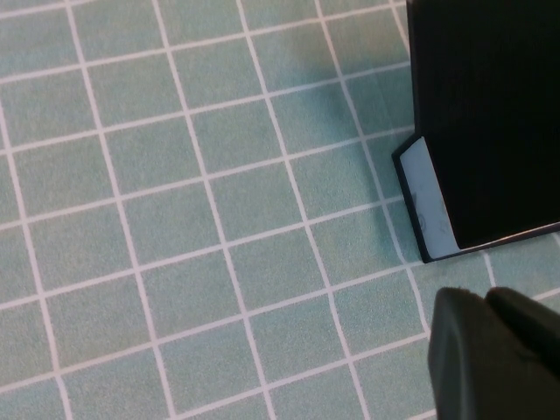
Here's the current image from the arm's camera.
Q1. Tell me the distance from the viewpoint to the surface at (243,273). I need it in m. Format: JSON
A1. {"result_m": 0.286}

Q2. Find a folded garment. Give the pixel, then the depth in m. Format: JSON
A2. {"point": null, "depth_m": null}

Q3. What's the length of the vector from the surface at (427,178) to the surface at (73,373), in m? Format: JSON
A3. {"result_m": 0.207}

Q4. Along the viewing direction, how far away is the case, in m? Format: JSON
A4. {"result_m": 0.246}

